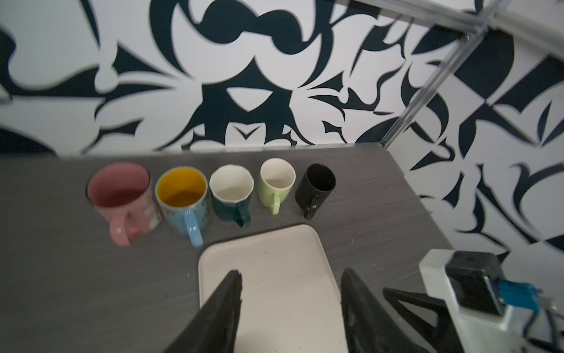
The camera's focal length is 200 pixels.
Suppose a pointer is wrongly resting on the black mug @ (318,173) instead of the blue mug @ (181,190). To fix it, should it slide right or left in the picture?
left

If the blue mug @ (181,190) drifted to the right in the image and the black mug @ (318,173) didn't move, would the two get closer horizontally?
yes

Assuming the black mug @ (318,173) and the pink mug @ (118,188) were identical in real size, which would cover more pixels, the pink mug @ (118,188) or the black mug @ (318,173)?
the pink mug

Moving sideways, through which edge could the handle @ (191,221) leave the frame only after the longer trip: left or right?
right

